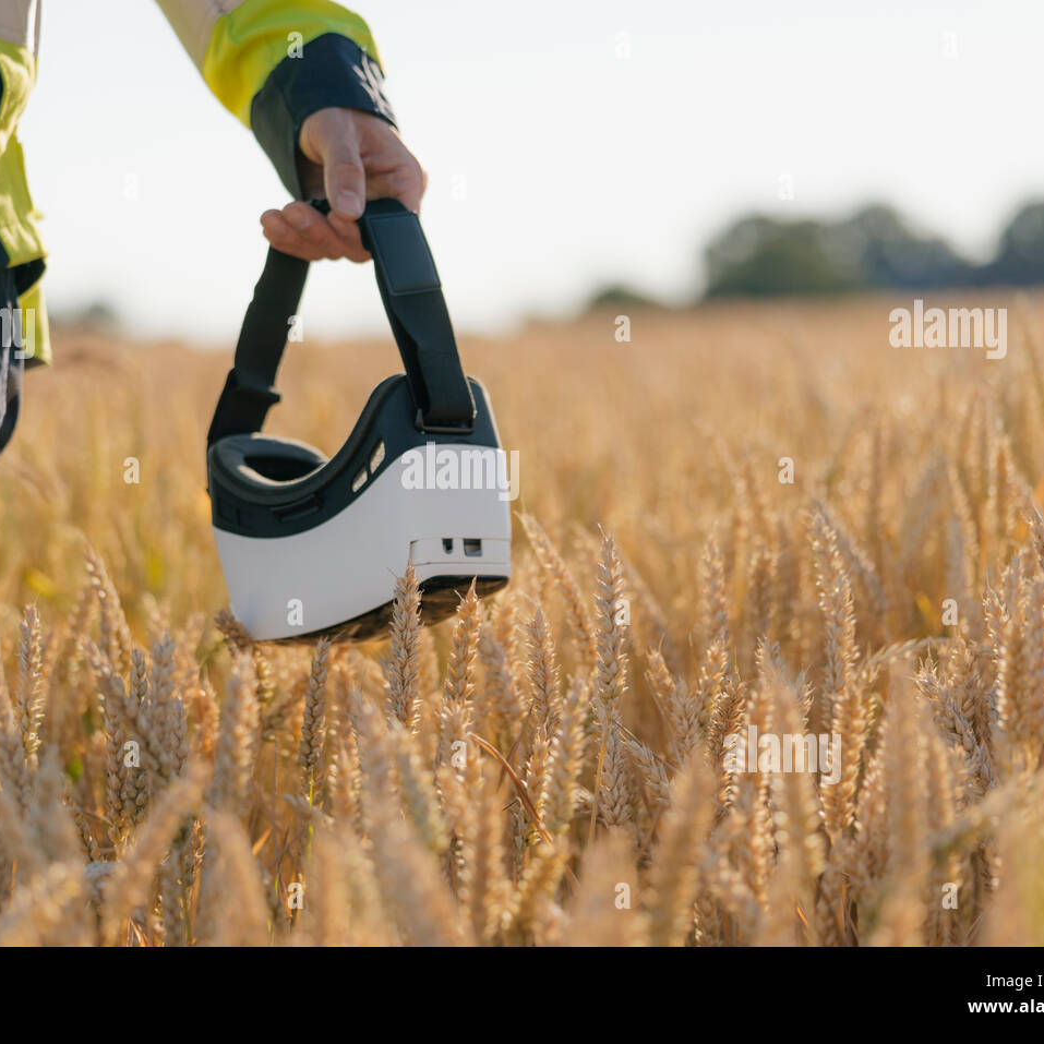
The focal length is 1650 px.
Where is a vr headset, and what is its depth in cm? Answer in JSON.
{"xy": [373, 481], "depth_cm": 98.4}
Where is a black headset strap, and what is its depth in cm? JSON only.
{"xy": [404, 316], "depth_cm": 97.4}
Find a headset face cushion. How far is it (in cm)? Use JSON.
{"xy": [270, 458], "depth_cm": 116.2}
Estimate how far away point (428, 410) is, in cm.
97.1
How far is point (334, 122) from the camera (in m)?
1.073
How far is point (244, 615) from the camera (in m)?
1.101
